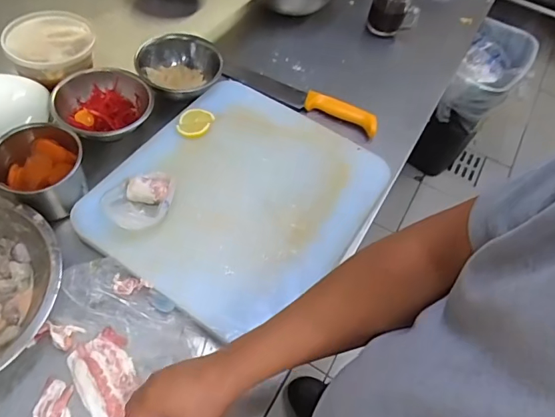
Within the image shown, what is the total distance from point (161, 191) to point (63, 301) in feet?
0.621

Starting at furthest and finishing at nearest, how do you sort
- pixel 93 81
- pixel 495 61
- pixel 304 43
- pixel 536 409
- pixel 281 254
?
pixel 495 61
pixel 304 43
pixel 93 81
pixel 281 254
pixel 536 409

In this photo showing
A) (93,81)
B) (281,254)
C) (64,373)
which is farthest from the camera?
(93,81)

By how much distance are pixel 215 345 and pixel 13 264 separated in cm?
27.6

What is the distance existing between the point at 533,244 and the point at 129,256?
45.8 centimetres

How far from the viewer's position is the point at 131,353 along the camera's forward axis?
0.549 metres

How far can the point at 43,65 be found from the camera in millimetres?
698

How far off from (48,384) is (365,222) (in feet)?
1.580

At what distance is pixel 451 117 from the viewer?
1.778 m

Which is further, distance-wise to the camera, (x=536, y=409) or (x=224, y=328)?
(x=224, y=328)

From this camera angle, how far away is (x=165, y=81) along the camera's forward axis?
0.820 meters

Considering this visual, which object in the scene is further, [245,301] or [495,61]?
[495,61]

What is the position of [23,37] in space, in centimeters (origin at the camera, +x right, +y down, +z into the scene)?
(-42.9, -28.9, 72.5)

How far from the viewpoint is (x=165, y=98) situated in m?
0.784

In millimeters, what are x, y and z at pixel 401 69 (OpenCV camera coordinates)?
(260, -298, 992)

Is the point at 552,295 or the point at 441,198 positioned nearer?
the point at 552,295

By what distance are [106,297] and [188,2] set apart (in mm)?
716

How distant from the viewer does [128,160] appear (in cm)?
68.8

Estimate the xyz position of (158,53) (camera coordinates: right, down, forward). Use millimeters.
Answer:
(-216, -278, 794)

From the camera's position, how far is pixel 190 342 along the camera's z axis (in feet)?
1.879

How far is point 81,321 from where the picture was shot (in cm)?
55.1

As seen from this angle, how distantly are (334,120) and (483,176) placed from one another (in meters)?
1.517

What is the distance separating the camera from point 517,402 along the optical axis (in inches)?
9.84
